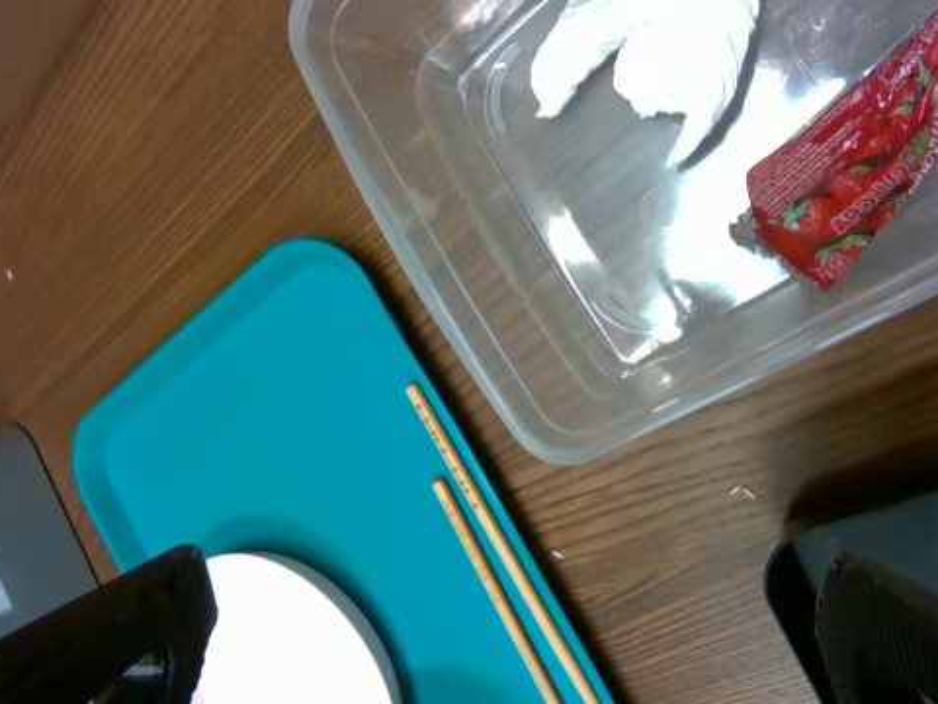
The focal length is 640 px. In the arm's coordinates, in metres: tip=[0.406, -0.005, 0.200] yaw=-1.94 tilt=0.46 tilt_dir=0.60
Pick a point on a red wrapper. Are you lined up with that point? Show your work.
Red wrapper: at (833, 184)
Where the gripper would land: (687, 353)
Offset right in the picture ≈ 0.050 m
Offset up in the picture ≈ 0.070 m
Picture right, in the arm's axes = (cos(yaw), sin(yaw)) = (cos(-1.94), sin(-1.94)) = (-0.361, -0.933)
Picture up, in the arm's axes = (-sin(yaw), cos(yaw)) = (0.933, -0.361)
Move = offset right × picture right + offset up × picture up = 0.050 × (-0.361, -0.933) + 0.070 × (0.933, -0.361) = (0.047, -0.072) m
Goal = tip + move = (0.406, -0.005) + (0.047, -0.072) = (0.453, -0.077) m
Length of the move = √(0.047² + (-0.072)²) = 0.086 m
Lined up (within 0.02 m)? 0.086 ≥ 0.02, so no
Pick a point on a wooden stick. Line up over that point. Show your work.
Wooden stick: at (460, 470)
Where the gripper would land: (687, 353)
Offset right in the picture ≈ -0.111 m
Offset up in the picture ≈ -0.069 m
Picture right, in the arm's axes = (cos(yaw), sin(yaw)) = (cos(-1.94), sin(-1.94)) = (-0.361, -0.933)
Picture up, in the arm's axes = (-sin(yaw), cos(yaw)) = (0.933, -0.361)
Move = offset right × picture right + offset up × picture up = -0.111 × (-0.361, -0.933) + (-0.069) × (0.933, -0.361) = (-0.024, 0.128) m
Goal = tip + move = (0.406, -0.005) + (-0.024, 0.128) = (0.382, 0.123) m
Length of the move = √((-0.024)² + 0.128²) = 0.130 m
Already lined up (within 0.02 m)? 0.130 ≥ 0.02, so no
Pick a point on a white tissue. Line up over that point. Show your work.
White tissue: at (681, 38)
Where the gripper would land: (687, 353)
Offset right in the picture ≈ -0.005 m
Offset up in the picture ≈ 0.127 m
Picture right, in the arm's axes = (cos(yaw), sin(yaw)) = (cos(-1.94), sin(-1.94)) = (-0.361, -0.933)
Picture up, in the arm's axes = (-sin(yaw), cos(yaw)) = (0.933, -0.361)
Move = offset right × picture right + offset up × picture up = -0.005 × (-0.361, -0.933) + 0.127 × (0.933, -0.361) = (0.120, -0.041) m
Goal = tip + move = (0.406, -0.005) + (0.120, -0.041) = (0.526, -0.046) m
Length of the move = √(0.120² + (-0.041)²) = 0.127 m
Already lined up (within 0.02 m)? 0.127 ≥ 0.02, so no
